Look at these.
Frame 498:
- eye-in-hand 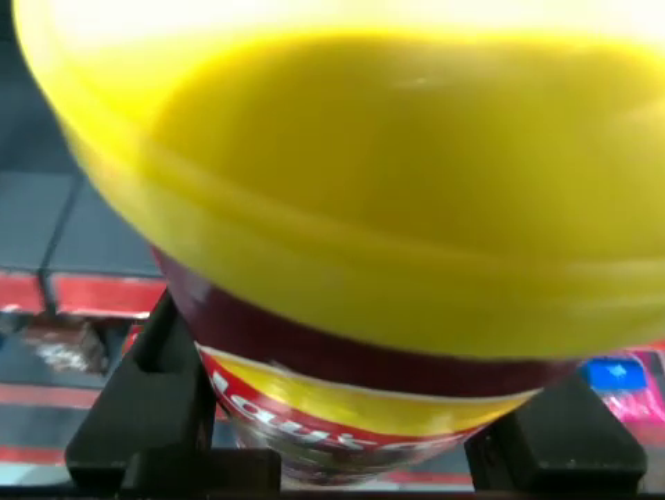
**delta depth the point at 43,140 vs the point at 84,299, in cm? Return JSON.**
{"value_cm": 9.5}

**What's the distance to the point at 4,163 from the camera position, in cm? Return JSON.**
{"value_cm": 50.5}

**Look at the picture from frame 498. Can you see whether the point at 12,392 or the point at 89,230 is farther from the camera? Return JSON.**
{"value": "point at 12,392"}

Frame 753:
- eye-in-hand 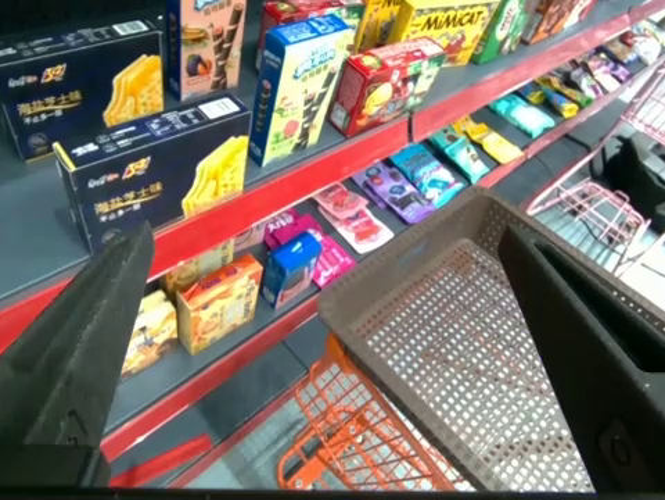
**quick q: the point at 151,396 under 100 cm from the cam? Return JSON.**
{"value": true}

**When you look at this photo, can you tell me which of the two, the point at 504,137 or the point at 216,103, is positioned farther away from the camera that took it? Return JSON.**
{"value": "point at 504,137"}

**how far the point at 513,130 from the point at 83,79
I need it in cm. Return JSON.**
{"value_cm": 136.9}

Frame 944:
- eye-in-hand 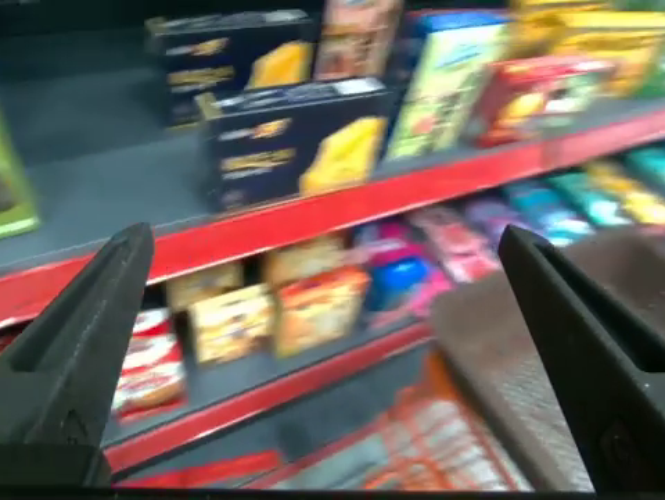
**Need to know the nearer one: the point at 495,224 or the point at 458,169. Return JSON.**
{"value": "point at 458,169"}

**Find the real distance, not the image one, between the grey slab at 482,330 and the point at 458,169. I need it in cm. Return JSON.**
{"value_cm": 20.0}

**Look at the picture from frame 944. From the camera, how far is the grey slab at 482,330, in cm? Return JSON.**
{"value_cm": 56.9}

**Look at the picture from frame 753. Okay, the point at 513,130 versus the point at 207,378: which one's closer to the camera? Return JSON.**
{"value": "point at 207,378"}

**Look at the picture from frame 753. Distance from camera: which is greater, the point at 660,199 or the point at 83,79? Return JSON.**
{"value": "point at 660,199"}

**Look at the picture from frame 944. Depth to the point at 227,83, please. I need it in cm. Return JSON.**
{"value_cm": 50.3}

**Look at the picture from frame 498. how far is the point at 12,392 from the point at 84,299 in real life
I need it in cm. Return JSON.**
{"value_cm": 52.8}

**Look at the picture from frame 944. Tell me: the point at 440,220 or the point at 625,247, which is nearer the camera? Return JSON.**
{"value": "point at 625,247"}

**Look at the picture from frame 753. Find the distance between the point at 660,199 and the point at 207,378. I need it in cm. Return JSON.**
{"value_cm": 213.6}

